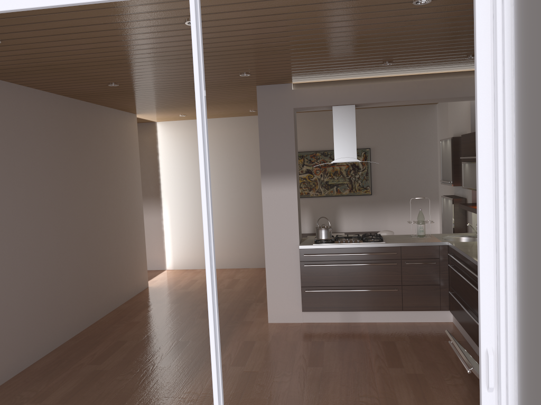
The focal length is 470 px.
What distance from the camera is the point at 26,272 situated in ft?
14.8

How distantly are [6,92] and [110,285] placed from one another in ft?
9.24

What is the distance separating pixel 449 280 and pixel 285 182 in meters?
2.05

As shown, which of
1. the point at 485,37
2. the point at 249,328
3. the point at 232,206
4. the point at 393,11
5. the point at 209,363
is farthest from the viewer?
the point at 232,206

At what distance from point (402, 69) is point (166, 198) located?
5.15 meters

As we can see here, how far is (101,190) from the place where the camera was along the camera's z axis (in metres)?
6.02

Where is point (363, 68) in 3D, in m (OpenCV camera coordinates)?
(0.90, -1.30, 4.52)

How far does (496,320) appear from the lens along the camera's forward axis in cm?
177

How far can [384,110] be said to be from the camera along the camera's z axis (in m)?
7.87

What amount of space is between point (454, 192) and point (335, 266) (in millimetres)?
2224

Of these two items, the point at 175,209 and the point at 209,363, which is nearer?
the point at 209,363

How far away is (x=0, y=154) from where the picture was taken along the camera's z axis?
166 inches

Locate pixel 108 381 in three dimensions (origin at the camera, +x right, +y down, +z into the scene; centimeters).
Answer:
(-141, 156, 408)

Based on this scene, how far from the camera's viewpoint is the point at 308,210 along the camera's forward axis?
818cm

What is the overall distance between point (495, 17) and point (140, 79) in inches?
140

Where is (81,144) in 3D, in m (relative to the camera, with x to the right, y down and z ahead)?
(-2.25, -0.70, 5.59)

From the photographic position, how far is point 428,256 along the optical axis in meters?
5.03

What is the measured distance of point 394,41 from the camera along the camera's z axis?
3562 millimetres

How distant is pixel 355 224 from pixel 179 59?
16.6 ft

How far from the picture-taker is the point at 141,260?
7.19m

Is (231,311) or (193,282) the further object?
(193,282)

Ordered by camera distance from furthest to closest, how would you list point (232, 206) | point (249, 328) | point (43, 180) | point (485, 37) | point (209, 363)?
point (232, 206)
point (249, 328)
point (43, 180)
point (209, 363)
point (485, 37)

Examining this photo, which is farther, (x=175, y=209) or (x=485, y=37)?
(x=175, y=209)
